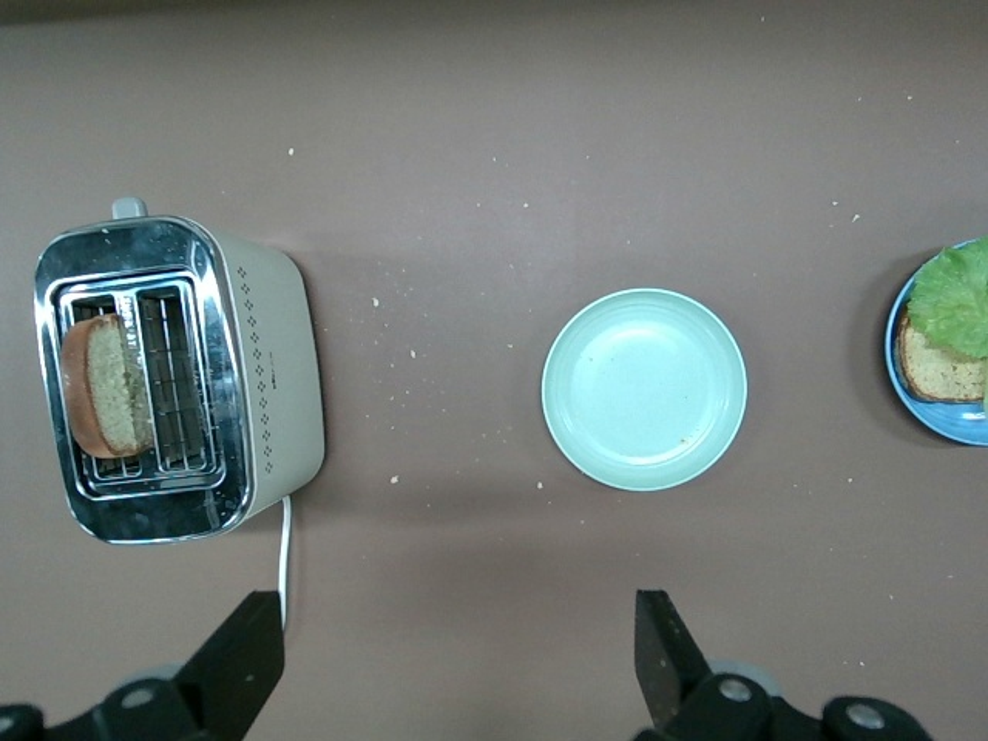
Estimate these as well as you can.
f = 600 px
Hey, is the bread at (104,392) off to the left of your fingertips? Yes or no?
Yes.
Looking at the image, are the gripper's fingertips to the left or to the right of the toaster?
right
